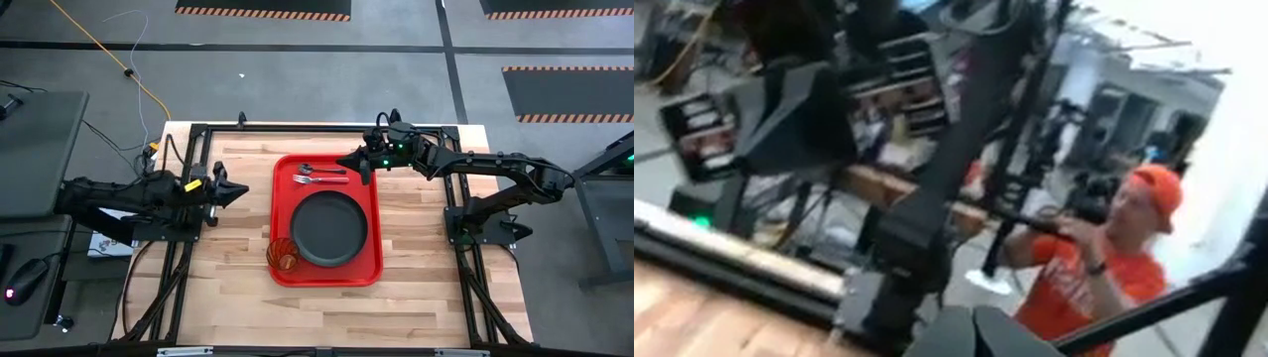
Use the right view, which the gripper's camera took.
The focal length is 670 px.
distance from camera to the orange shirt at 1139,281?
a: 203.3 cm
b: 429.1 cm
a
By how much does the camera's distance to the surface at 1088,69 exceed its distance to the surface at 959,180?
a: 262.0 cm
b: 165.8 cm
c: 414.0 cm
c
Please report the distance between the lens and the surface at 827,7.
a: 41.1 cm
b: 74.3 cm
a
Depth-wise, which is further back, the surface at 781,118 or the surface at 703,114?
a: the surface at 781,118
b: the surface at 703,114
b
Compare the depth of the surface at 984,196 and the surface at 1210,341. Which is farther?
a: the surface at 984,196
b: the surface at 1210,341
a
